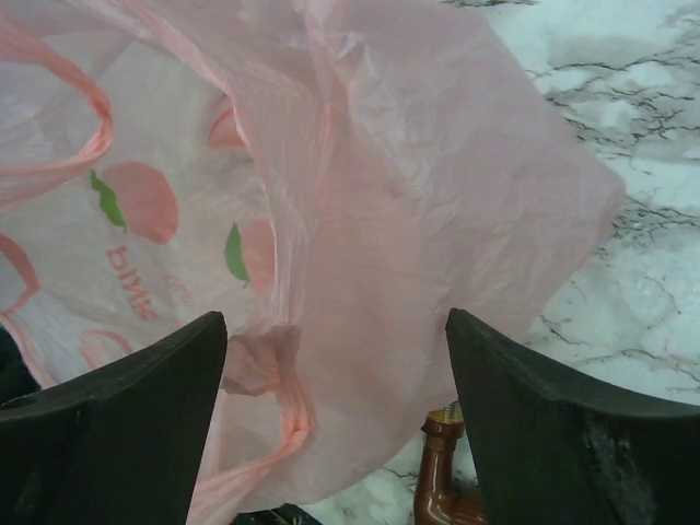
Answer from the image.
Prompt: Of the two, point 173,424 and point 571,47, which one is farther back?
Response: point 571,47

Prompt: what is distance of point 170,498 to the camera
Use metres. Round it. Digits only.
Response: 0.10

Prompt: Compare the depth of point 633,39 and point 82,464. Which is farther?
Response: point 633,39

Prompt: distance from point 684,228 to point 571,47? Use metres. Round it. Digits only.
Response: 0.12

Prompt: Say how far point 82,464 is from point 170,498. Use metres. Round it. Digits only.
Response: 0.04

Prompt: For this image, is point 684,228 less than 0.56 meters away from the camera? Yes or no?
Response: Yes

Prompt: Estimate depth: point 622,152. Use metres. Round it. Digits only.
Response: 0.24

